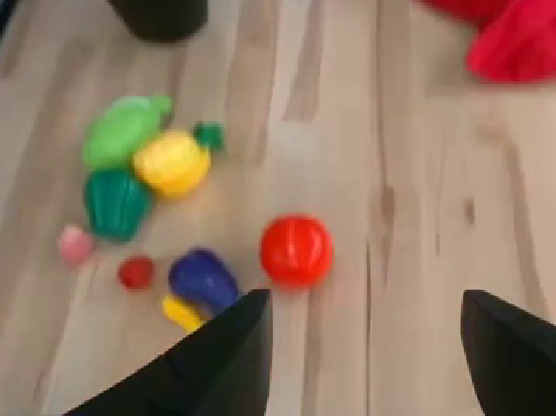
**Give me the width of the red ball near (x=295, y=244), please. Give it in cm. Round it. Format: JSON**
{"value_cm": 5}

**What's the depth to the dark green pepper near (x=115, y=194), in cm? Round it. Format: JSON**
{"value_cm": 37}

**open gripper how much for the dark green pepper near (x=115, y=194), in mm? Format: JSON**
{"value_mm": 46}

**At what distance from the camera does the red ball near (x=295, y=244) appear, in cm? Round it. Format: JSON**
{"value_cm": 36}

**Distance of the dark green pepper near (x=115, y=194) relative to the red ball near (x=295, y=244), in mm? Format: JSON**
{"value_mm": 139}

